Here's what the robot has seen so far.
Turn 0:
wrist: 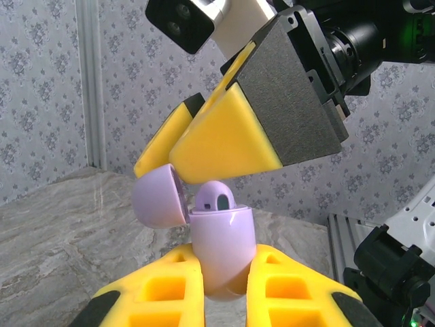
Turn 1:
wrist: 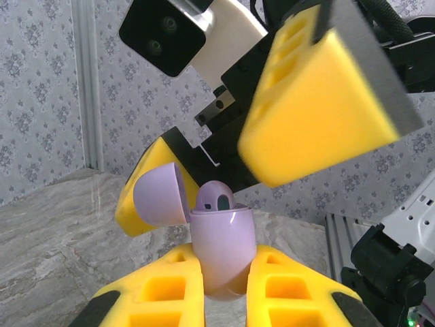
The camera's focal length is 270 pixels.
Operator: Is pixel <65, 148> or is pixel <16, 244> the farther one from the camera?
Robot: pixel <65, 148>
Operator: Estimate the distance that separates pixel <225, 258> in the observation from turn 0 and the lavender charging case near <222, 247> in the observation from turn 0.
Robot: 3mm
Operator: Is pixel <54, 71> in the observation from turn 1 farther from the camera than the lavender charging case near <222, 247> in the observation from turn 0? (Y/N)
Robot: Y
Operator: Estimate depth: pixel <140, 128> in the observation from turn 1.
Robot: 819mm
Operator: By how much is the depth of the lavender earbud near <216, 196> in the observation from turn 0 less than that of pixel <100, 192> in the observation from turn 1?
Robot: 612mm
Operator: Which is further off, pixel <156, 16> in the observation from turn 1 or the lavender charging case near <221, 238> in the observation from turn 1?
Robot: pixel <156, 16> in the observation from turn 1
